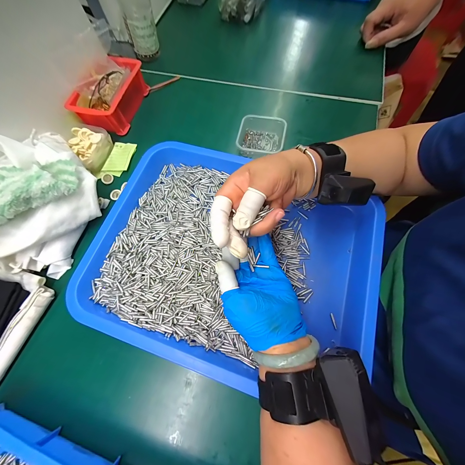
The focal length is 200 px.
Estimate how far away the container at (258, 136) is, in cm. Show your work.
Edge pixels: (237, 136), (285, 136)
Actual size ≈ 8.6 cm
Size in the image = 285 - 237 = 48 px
Depth = focal length × actual size / size in the image = 200 × 8.6 / 48 = 35.8 cm
